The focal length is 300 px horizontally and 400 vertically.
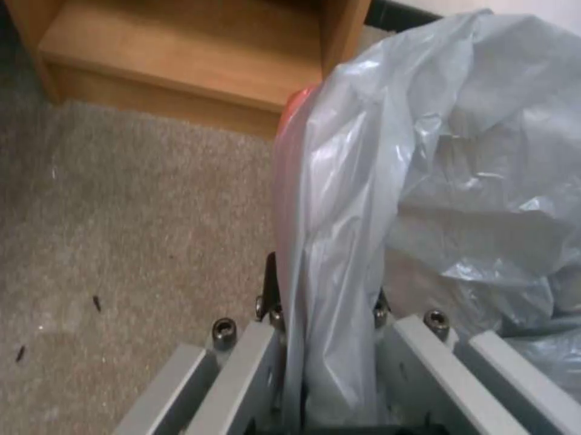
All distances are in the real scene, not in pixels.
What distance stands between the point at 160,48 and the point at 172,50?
0.054 ft

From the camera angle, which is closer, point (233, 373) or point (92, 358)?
point (233, 373)

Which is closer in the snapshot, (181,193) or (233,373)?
(233,373)

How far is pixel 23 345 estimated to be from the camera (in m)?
0.298

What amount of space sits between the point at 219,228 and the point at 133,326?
13.4cm

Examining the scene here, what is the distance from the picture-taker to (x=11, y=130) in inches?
15.03

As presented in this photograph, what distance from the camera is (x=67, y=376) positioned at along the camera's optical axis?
29.7cm

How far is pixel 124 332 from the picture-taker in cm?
32.4

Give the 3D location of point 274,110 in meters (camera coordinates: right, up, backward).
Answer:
(-0.025, 0.120, -0.430)

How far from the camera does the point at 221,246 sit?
15.28 inches

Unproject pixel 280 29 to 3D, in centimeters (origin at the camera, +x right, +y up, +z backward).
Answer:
(-1.8, 24.0, -48.9)

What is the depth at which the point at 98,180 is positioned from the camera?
385 millimetres

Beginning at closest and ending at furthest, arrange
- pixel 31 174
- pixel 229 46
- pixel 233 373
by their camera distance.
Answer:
pixel 233 373, pixel 31 174, pixel 229 46

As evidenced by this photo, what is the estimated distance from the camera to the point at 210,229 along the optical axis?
39.4cm

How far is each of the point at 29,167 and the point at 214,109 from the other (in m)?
0.241

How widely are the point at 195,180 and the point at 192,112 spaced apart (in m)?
0.082

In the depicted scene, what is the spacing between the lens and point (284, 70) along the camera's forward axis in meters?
0.454

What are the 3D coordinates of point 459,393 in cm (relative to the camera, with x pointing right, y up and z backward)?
(3.9, -3.0, -6.8)

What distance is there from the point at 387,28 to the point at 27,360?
29.37 inches

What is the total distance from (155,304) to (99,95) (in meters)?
0.250

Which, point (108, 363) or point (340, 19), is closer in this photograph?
point (108, 363)

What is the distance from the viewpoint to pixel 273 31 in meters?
0.483

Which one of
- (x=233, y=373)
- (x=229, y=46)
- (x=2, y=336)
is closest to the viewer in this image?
(x=233, y=373)
